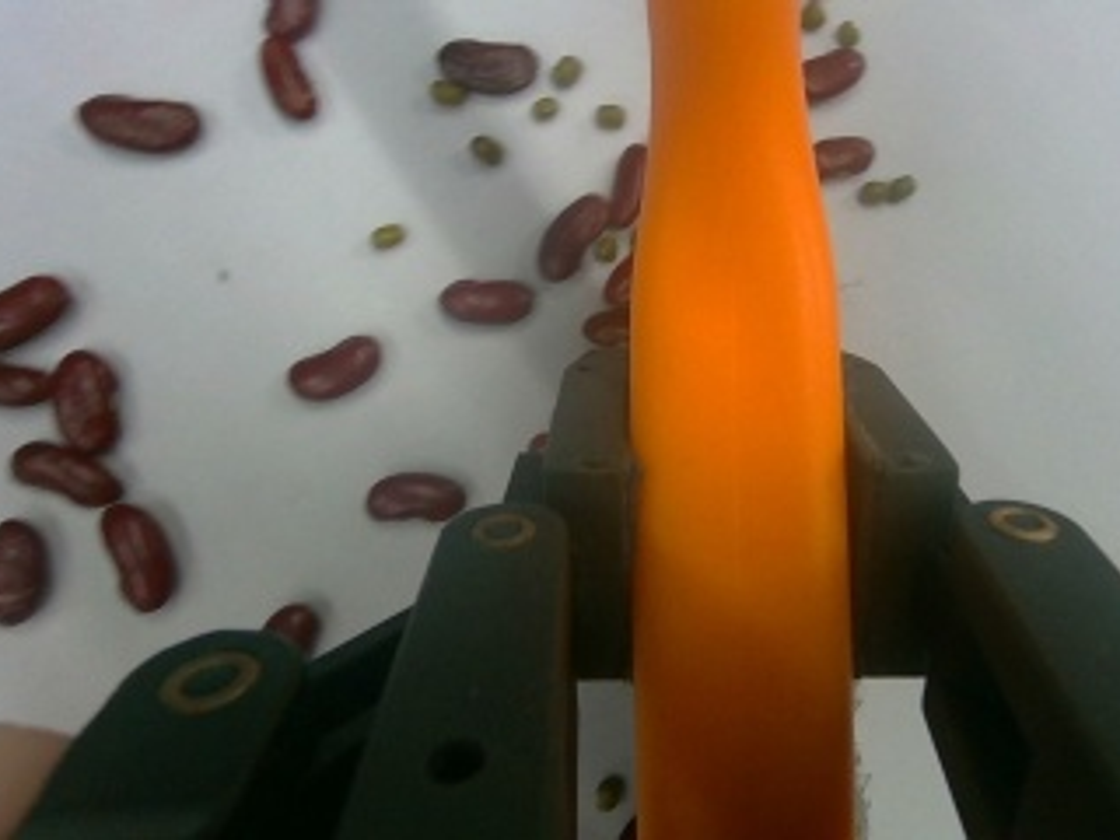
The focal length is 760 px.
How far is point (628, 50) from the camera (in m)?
0.142
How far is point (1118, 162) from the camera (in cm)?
16.1
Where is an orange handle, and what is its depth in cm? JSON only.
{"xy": [736, 348], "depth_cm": 6.7}
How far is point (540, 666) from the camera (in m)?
0.053
